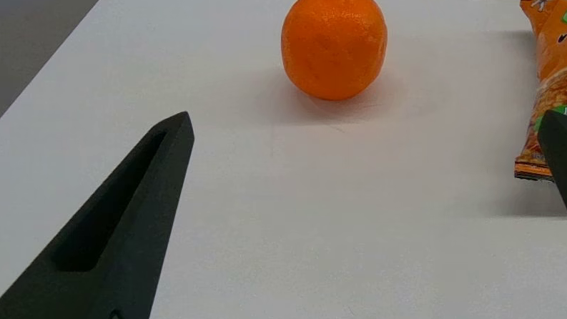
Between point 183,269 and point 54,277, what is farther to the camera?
point 183,269

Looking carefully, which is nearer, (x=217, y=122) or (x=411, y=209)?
(x=411, y=209)

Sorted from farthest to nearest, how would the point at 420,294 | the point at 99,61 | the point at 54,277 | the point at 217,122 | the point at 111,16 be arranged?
the point at 111,16 → the point at 99,61 → the point at 217,122 → the point at 420,294 → the point at 54,277

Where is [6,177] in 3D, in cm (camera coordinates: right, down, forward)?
(-17.7, 1.1, 31.8)

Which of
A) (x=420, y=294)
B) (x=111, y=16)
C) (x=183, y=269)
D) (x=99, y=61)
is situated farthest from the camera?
(x=111, y=16)

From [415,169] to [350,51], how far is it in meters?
0.086

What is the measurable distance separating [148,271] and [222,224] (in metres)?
0.174

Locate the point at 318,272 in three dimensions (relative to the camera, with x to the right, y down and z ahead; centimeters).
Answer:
(1.8, 5.7, 23.4)

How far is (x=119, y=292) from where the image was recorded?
0.262 feet

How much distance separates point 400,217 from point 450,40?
0.653ft

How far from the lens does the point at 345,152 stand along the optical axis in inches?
11.59

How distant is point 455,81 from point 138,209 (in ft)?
0.985

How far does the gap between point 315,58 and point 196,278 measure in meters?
0.152

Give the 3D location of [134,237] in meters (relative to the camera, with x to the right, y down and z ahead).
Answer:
(-0.026, 0.014, 0.087)

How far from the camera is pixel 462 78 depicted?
0.338 meters

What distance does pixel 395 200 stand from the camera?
0.260m

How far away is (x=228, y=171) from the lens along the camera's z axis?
296 mm

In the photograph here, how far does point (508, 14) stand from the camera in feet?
1.310

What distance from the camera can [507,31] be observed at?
1.242 ft

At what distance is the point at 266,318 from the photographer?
221 millimetres

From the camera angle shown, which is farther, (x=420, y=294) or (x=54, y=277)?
(x=420, y=294)

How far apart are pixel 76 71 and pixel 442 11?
0.329 metres

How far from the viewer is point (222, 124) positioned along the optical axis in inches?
13.03
